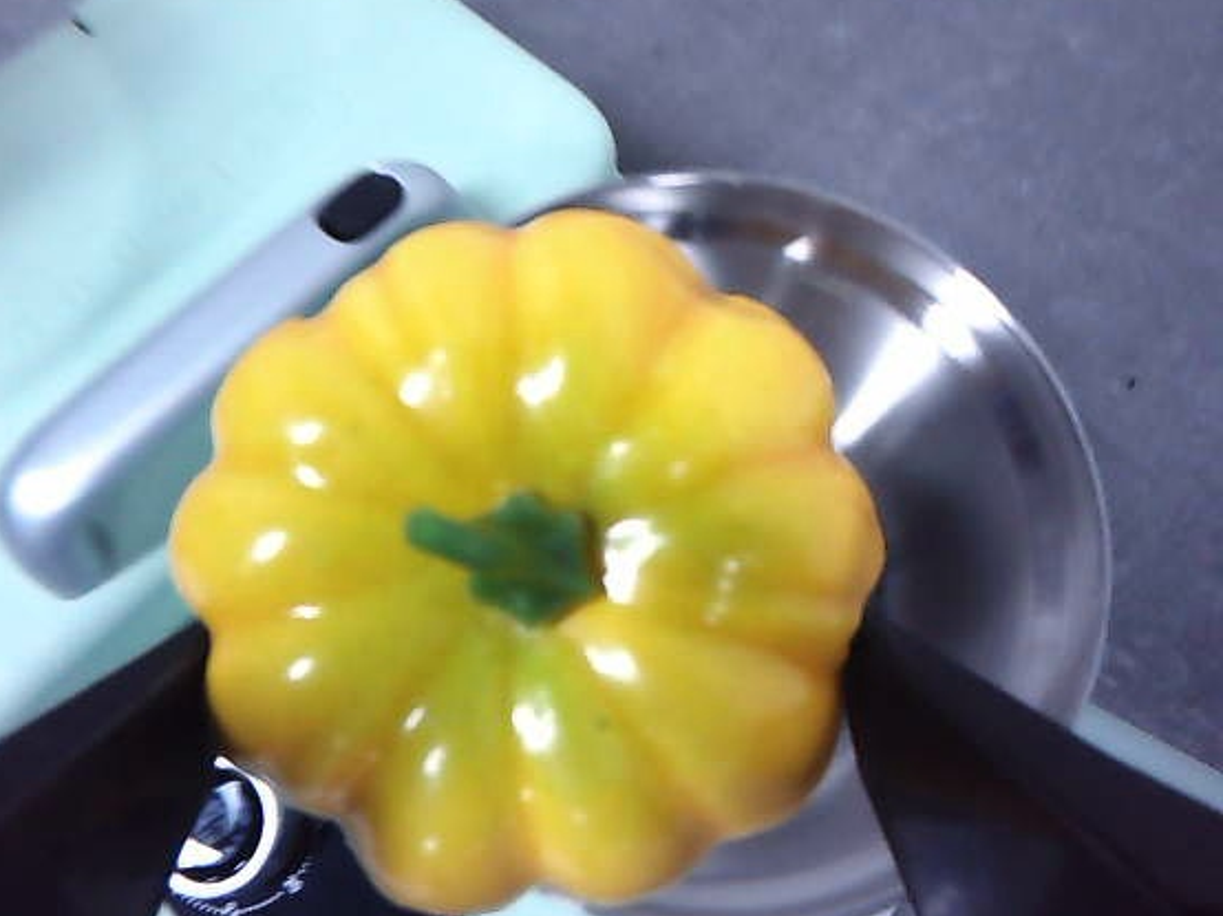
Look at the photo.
Prompt: Does the pumpkin at x=526, y=552 measure less than 4.7 cm from side to side?
Response: no

Prompt: Say the depth of the pumpkin at x=526, y=552. A rough figure will do.
Response: roughly 10 cm

